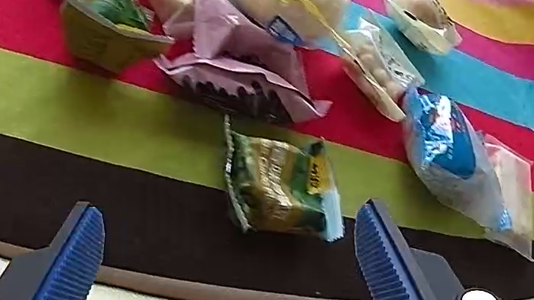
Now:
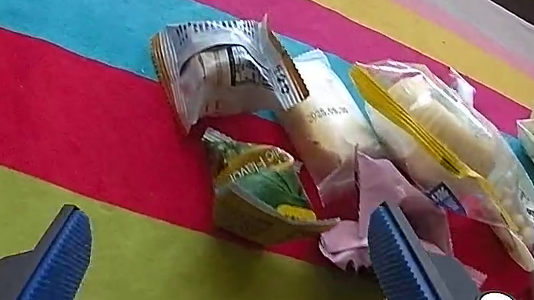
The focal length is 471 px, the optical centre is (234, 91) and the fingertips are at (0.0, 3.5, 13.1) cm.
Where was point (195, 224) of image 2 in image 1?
[55, 57]
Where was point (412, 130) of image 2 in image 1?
out of view
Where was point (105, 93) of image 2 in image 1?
out of view
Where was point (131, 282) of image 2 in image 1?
out of view
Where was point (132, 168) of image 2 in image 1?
[6, 17]
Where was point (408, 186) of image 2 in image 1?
[244, 19]
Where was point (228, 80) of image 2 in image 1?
out of view
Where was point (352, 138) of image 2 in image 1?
out of view
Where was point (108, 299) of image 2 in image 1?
out of view
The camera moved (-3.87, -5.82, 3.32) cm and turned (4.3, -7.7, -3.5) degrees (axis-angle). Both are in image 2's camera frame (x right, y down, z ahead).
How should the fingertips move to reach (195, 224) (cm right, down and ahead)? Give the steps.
Same point in image 1: (55, 57)
Lens distortion: small
With the camera's turn undone = (55, 57) rotated by (-4.3, 7.7, 3.5) degrees = (126, 85)
Parallax in y = 85 - 224 = -139 px
Pixels from centre = 85 - 91 = -6 px
Depth = (focal length * move down - pixels from centre * move ahead) / parallax = (471 * (-5.82) - (-6) * 3.32) / (-139) = (-2741.22 - (-19.92)) / (-139) = -2721.3 / (-139) = 19.6 cm
Right of the camera: about -1.7 cm
Down from the camera: about 5.7 cm
Offset = (right, down, depth) - fingertips = (-1.7, 5.7, 19.6) - (0.0, 3.5, 13.1) = (-1.7, 2.2, 6.5) cm
Between the fingers? no
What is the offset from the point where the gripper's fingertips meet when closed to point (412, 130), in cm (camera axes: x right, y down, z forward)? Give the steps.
Same point in image 1: out of view, so can't triangulate
Estimated depth: about 17.7 cm
Right of the camera: about 7.0 cm
Down from the camera: about 1.6 cm
Offset = (right, down, depth) - fingertips = (7.0, 1.6, 17.7) - (0.0, 3.5, 13.1) = (7.0, -1.9, 4.6) cm
Between the fingers? no
